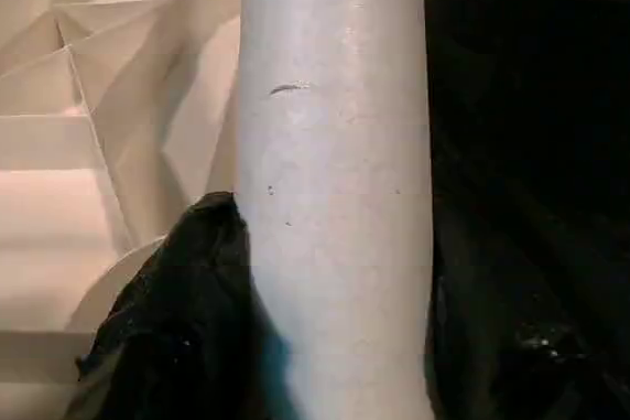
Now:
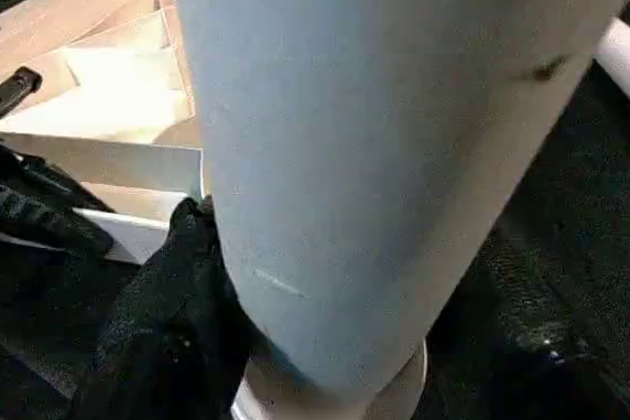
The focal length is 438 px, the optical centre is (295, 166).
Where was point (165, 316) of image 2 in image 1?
on the gripper
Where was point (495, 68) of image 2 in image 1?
moved
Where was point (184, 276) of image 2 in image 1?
on the gripper
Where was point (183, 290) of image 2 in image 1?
on the gripper
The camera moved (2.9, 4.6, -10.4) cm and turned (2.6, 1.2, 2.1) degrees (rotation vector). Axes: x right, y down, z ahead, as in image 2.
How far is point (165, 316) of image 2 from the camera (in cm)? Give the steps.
Match in image 1: it moves with the camera, so can't triangulate
Depth ≈ 6.5 cm
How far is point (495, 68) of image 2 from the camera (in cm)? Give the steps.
Match in image 1: it moved, so can't triangulate
Depth ≈ 3.9 cm
